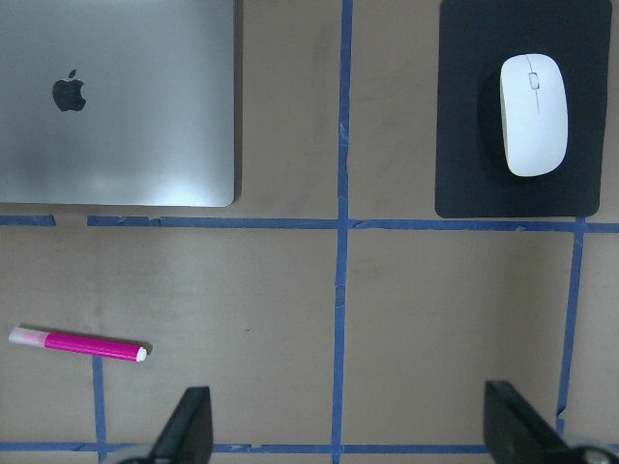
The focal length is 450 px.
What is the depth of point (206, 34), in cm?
40.8
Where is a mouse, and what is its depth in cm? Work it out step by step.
Pixel: (532, 113)
Edge pixels: (529, 54), (539, 175)
Size in the image = √((539 − 529)² + (175 − 54)²) = 121 px
Actual size ≈ 11.1 cm
Distance from the camera = focal length × actual size / size in the image = 450 × 11.1 / 121 = 41.3 cm
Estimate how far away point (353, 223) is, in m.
0.442
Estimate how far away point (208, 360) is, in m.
0.458
